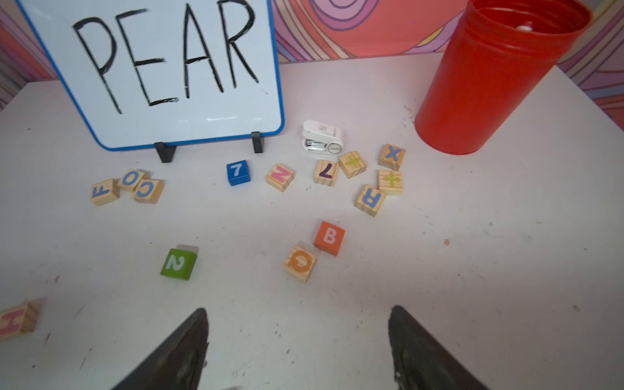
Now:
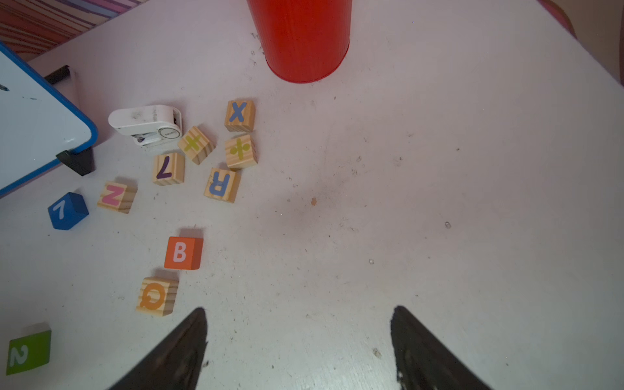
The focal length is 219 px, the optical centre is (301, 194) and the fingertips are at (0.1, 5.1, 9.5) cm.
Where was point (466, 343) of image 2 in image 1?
out of view
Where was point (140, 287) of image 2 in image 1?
[290, 250]
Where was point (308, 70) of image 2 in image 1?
[451, 146]
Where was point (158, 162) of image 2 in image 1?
[322, 165]
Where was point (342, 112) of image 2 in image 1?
[476, 184]
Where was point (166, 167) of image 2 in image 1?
[328, 170]
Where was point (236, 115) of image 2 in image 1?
[391, 155]
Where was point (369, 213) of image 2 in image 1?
[498, 269]
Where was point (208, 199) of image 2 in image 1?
[353, 206]
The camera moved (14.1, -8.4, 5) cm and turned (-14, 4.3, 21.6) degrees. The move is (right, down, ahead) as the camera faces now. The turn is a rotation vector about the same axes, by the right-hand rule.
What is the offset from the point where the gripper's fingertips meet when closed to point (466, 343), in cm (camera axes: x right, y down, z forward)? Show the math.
In image 1: out of view, so can't triangulate
Depth ≈ 18.3 cm
Right of the camera ≈ 13.9 cm
Down from the camera ≈ 11.6 cm
From the fingertips = (right, down, depth) − fingertips = (13.9, 11.6, 18.3) − (0.1, 5.1, 9.5) = (13.8, 6.5, 8.8) cm
Would closing now pinch that exact spot? no
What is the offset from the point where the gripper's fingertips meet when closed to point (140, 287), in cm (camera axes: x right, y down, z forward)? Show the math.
In image 1: (290, 250)
Lens distortion: small
With the camera's turn undone = (290, 250) rotated by (14, -4.3, -21.6) degrees = (285, 200)
Parallax in x = 285 − 140 = 145 px
Pixels from centre = 285 − 301 = -16 px
Depth = (focal length × move right − pixels from centre × move ahead) ÷ parallax = (219 × 14.1 − (-16) × 5) ÷ 145 = (3087.9 − (-80)) ÷ 145 = 3167.9 ÷ 145 = 21.8 cm
Right of the camera ≈ -16.0 cm
Down from the camera ≈ 8.7 cm
From the fingertips = (right, down, depth) − fingertips = (-16.0, 8.7, 21.8) − (0.1, 5.1, 9.5) = (-16.1, 3.6, 12.3) cm
Would closing now pinch that exact spot? no
